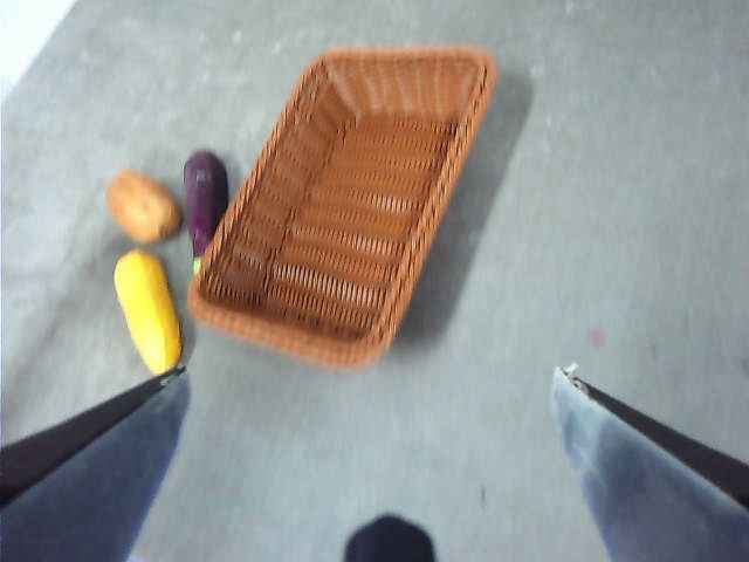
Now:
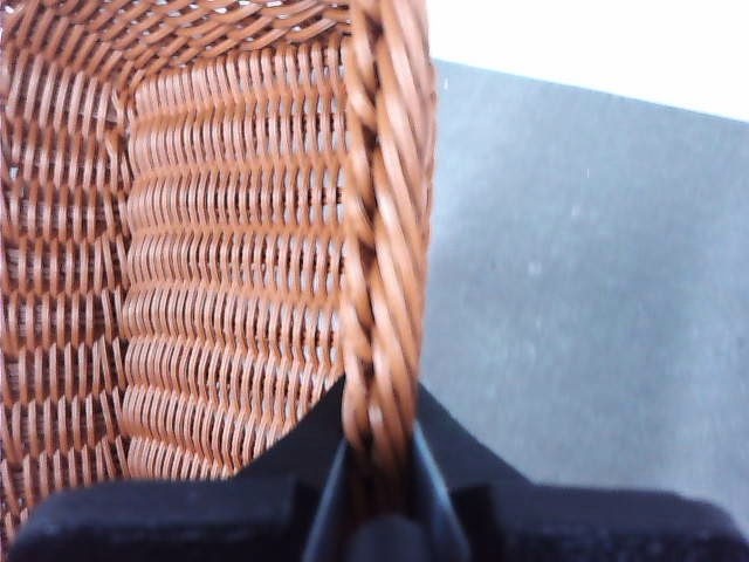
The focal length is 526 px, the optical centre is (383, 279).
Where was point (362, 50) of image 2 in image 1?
moved
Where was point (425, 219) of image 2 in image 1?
moved
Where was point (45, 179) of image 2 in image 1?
out of view
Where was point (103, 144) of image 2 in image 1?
out of view
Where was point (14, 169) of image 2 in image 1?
out of view
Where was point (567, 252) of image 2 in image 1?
[564, 49]
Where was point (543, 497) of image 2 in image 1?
on the gripper
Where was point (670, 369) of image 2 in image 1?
[690, 122]
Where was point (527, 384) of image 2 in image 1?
[540, 178]
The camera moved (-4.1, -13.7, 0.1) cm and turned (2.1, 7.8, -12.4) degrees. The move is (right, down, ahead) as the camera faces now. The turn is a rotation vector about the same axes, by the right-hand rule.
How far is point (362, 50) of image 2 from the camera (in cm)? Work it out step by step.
In image 1: it moved, so can't triangulate
Depth by eye ≈ 8.8 cm
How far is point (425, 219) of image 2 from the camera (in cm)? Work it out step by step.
In image 1: it moved, so can't triangulate
Depth by eye ≈ 9.2 cm
